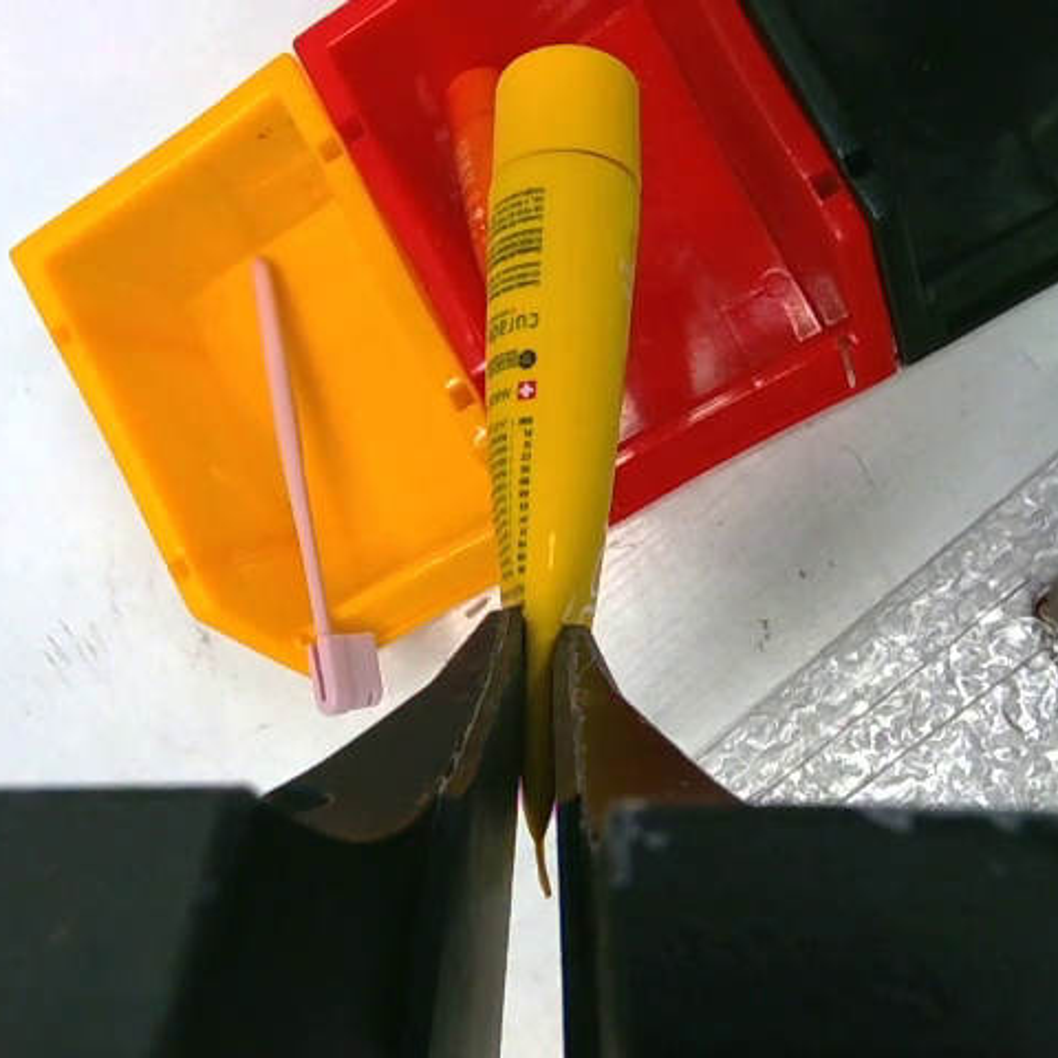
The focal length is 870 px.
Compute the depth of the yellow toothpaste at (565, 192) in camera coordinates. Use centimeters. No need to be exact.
About 15 cm.

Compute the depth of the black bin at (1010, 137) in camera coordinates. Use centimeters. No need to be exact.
About 30 cm.

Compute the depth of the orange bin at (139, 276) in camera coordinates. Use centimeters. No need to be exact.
About 31 cm.

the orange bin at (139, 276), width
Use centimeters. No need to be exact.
Something like 12 cm.

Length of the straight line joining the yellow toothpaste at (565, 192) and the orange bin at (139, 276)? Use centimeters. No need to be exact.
About 23 cm, straight-line.

